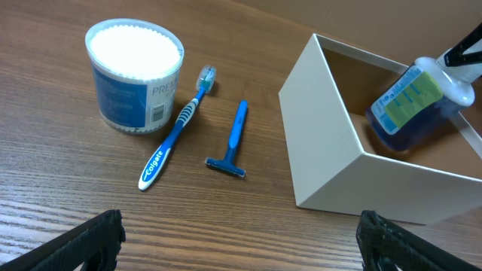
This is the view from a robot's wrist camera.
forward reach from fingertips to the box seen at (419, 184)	4.2 in
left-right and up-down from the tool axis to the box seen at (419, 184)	right: 6.3 in, then down: 2.5 in
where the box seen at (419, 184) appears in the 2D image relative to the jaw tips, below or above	above
